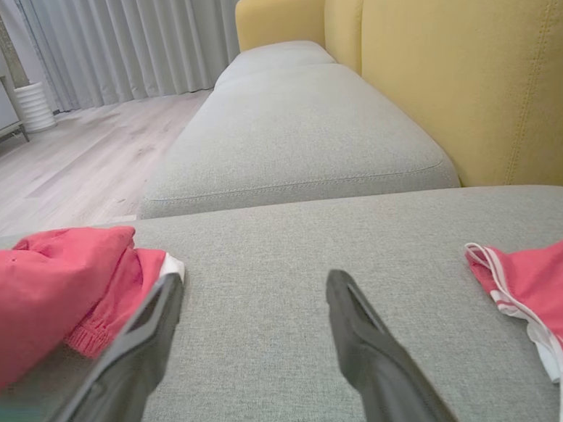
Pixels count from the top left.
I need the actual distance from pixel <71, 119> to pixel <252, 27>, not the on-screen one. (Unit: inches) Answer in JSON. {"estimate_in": 74.9}
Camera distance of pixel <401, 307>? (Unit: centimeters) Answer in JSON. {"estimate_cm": 25.7}
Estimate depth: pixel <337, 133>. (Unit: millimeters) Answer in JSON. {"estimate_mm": 678}
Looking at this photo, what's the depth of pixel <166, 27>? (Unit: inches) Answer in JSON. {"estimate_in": 131.6}
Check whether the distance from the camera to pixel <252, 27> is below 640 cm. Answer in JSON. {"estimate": true}
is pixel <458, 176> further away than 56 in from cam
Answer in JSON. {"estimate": false}
